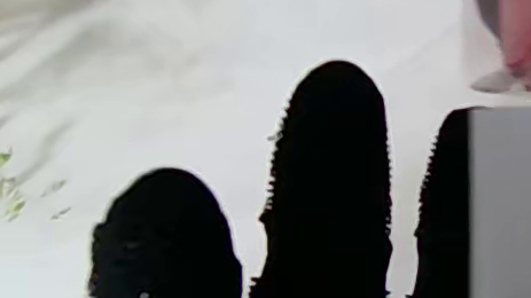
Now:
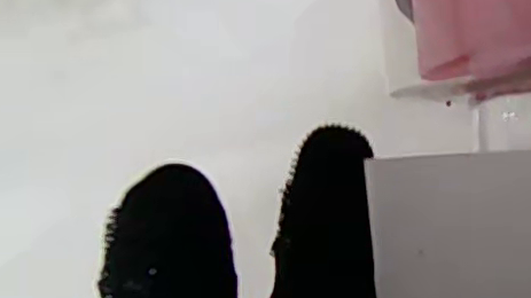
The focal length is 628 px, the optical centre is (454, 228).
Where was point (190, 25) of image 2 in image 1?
[270, 92]
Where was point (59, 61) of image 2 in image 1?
[146, 118]
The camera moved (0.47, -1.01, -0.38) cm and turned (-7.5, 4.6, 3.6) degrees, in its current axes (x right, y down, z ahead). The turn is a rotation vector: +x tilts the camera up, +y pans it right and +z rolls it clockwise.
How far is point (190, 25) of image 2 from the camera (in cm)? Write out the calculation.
Match in image 1: (270, 92)
Lens distortion: small
Without the rotation = (270, 92) rotated by (7.5, -4.6, -3.6) degrees = (194, 12)
Shift in y = 12 - 25 = -13 px
Pixels from centre = 12 - 228 = -216 px
Depth = (focal length * move down - pixels from centre * move ahead) / shift = (628 * (-1.01) - (-216) * (-0.38)) / (-13) = (-634.28 - 82.08) / (-13) = -716.36 / (-13) = 55.1 cm
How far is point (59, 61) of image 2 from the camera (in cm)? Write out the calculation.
Match in image 1: (146, 118)
Lens distortion: small
Without the rotation = (146, 118) rotated by (7.5, -4.6, -3.6) degrees = (60, 47)
Shift in y = 47 - 61 = -14 px
Pixels from centre = 47 - 228 = -181 px
Depth = (focal length * move down - pixels from centre * move ahead) / shift = (628 * (-1.01) - (-181) * (-0.38)) / (-14) = (-634.28 - 68.78) / (-14) = -703.06 / (-14) = 50.2 cm
